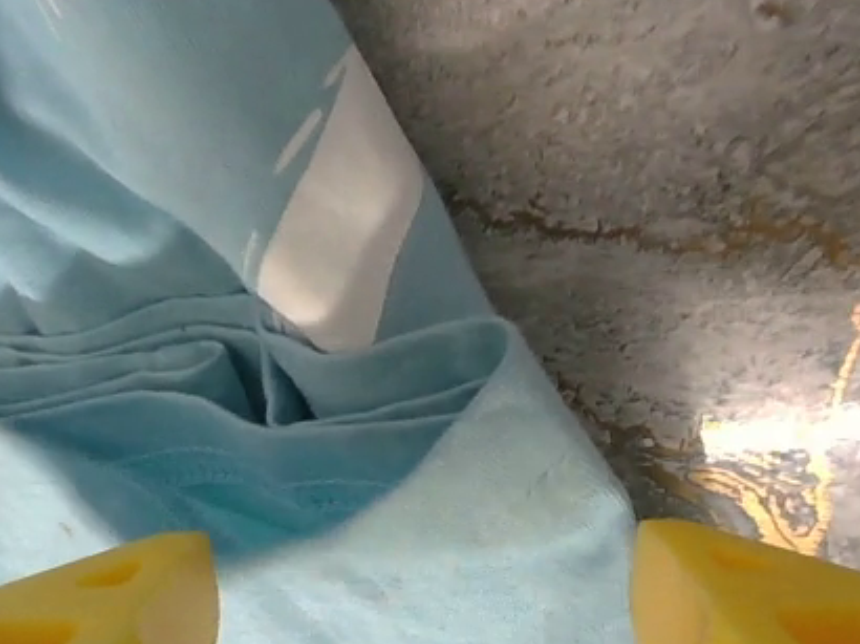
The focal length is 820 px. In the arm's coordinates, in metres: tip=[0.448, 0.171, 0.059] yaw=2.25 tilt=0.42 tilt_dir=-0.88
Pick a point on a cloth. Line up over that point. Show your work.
Cloth: pixel (105, 252)
Going straight down, the gripper lands at: (492, 441)
Offset right in the image ≈ -0.071 m
Offset up in the image ≈ 0.015 m
Image right, in the arm's axes = (cos(yaw), sin(yaw)) = (cos(2.25), sin(2.25)) = (-0.628, 0.778)
Image up, in the arm's axes = (-sin(yaw), cos(yaw)) = (-0.778, -0.628)
Move = offset right × image right + offset up × image up = -0.071 × (-0.628, 0.778) + 0.015 × (-0.778, -0.628) = (0.033, -0.065) m
Goal = tip + move = (0.448, 0.171) + (0.033, -0.065) = (0.481, 0.106) m
Length of the move = √(0.033² + (-0.065)²) = 0.073 m
Already lined up (within 0.02 m)? 0.073 ≥ 0.02, so no
